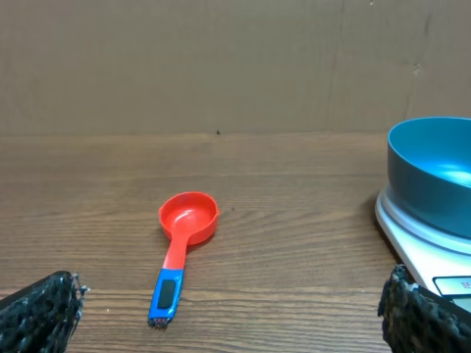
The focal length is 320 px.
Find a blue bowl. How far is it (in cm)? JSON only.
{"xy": [466, 163], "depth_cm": 37.5}
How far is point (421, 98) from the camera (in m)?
0.580
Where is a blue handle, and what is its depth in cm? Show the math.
Location: (166, 297)
Endpoints: (159, 326), (172, 270)
Size in pixels = sqrt((172 - 159)**2 + (326 - 270)**2) = 57 px
Real size ~ 4.8 cm
Distance = focal length * real size / size in pixels = 320 * 4.8 / 57 = 26.9 cm
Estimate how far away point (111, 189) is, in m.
0.448
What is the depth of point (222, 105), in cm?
58.9
